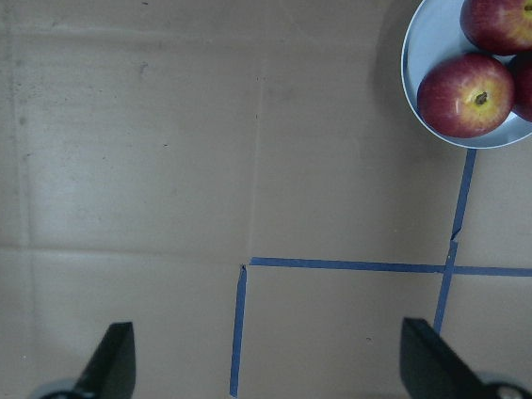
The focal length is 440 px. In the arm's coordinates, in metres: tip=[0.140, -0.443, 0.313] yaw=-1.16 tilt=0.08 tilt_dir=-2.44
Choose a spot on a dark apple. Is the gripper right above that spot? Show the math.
Dark apple: pixel (466, 93)
Spot straight below the gripper: (239, 176)
Offset right in the picture ≈ 0.200 m
Offset up in the picture ≈ 0.083 m
Picture right, in the arm's axes = (cos(yaw), sin(yaw)) = (cos(-1.16), sin(-1.16)) = (0.399, -0.917)
Picture up, in the arm's axes = (-sin(yaw), cos(yaw)) = (0.917, 0.399)
Move = offset right × picture right + offset up × picture up = 0.200 × (0.399, -0.917) + 0.083 × (0.917, 0.399) = (0.156, -0.150) m
New position = tip + move = (0.140, -0.443) + (0.156, -0.150) = (0.296, -0.593) m
Distance to move = √(0.156² + (-0.150)²) = 0.216 m
Lined up (within 0.02 m)? 0.216 ≥ 0.02, so no
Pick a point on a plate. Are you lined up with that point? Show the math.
Plate: pixel (434, 39)
Spot straight below the gripper: (239, 176)
Offset right in the picture ≈ 0.196 m
Offset up in the picture ≈ 0.136 m
Picture right, in the arm's axes = (cos(yaw), sin(yaw)) = (cos(-1.16), sin(-1.16)) = (0.399, -0.917)
Picture up, in the arm's axes = (-sin(yaw), cos(yaw)) = (0.917, 0.399)
Move = offset right × picture right + offset up × picture up = 0.196 × (0.399, -0.917) + 0.136 × (0.917, 0.399) = (0.203, -0.125) m
New position = tip + move = (0.140, -0.443) + (0.203, -0.125) = (0.343, -0.568) m
Distance to move = √(0.203² + (-0.125)²) = 0.238 m
Lined up (within 0.02 m)? 0.238 ≥ 0.02, so no
